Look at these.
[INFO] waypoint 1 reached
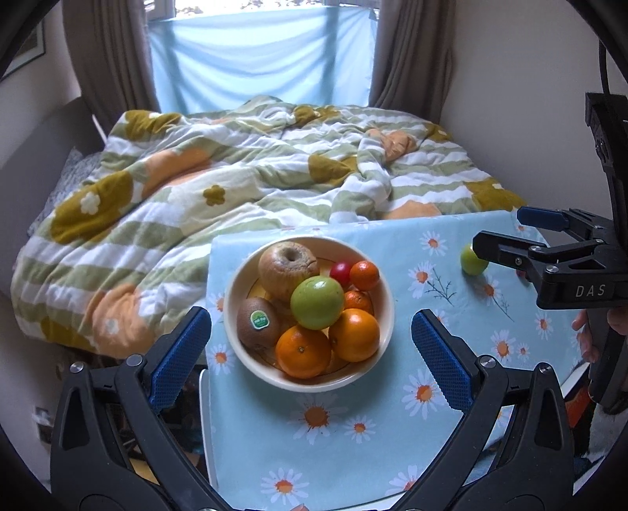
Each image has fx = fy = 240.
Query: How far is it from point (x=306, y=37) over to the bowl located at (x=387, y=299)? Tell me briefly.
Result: 55.9 in or so.
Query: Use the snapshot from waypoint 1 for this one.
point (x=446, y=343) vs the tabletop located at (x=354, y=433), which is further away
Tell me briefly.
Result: The tabletop located at (x=354, y=433) is farther.
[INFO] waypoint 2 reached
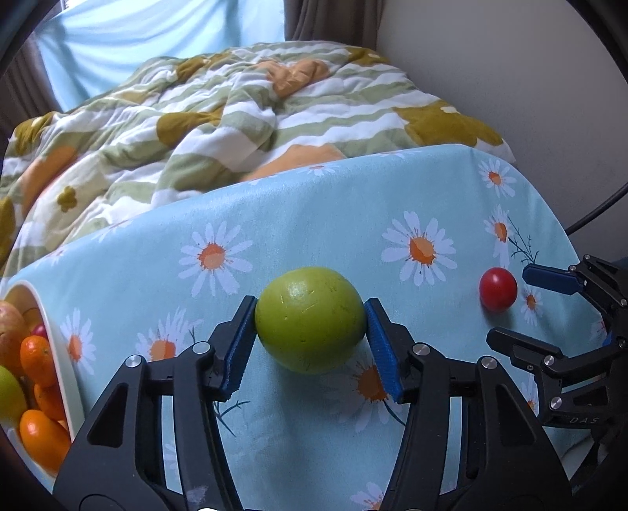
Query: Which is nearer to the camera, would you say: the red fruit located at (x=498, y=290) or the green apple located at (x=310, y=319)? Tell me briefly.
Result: The green apple is closest.
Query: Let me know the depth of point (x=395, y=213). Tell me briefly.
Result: 7.0 in from the camera.
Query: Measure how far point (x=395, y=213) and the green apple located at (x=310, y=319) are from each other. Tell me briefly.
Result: roughly 4.7 in
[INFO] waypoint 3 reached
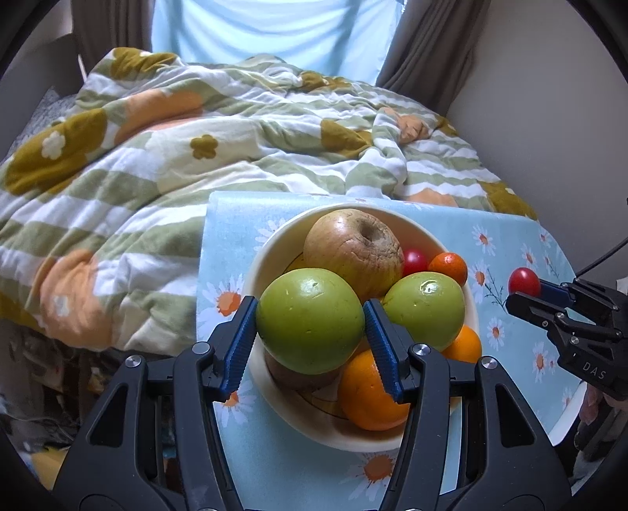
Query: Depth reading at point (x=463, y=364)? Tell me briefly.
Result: Its depth is about 2.7 in.
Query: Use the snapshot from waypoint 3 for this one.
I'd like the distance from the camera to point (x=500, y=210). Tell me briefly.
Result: I'd say 22.1 in.
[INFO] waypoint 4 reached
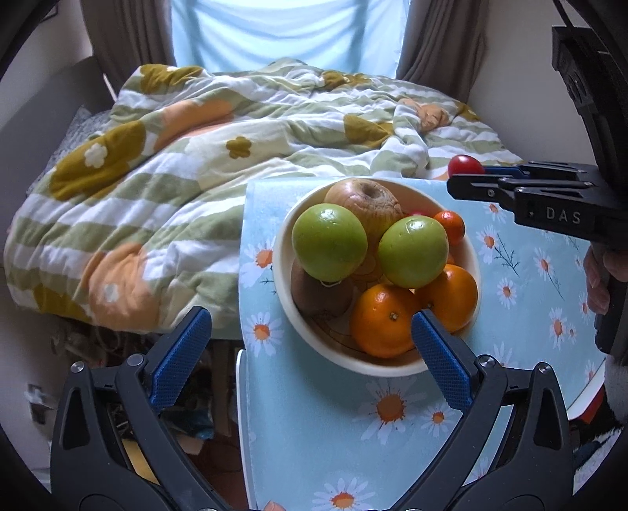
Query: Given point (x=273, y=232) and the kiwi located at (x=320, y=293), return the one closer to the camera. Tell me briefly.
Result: Going with the kiwi located at (x=320, y=293).
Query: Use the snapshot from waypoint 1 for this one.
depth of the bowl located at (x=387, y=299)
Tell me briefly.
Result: It's 10.8 in away.
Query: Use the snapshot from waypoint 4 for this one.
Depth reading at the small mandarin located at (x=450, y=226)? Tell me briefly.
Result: 8.1 in or so.
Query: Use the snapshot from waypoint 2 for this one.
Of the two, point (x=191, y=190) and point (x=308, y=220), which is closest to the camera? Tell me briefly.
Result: point (x=308, y=220)
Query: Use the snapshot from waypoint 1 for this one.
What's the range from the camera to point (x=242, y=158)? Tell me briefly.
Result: Depth: 31.0 in.
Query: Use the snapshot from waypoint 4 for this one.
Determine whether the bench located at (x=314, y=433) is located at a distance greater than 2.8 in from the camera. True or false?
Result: true
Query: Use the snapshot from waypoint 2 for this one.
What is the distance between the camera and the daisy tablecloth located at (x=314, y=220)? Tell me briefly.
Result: The camera is 6.7 in from the daisy tablecloth located at (x=314, y=220).
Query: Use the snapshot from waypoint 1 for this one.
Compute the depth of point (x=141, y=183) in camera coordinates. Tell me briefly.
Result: 23.9 in.
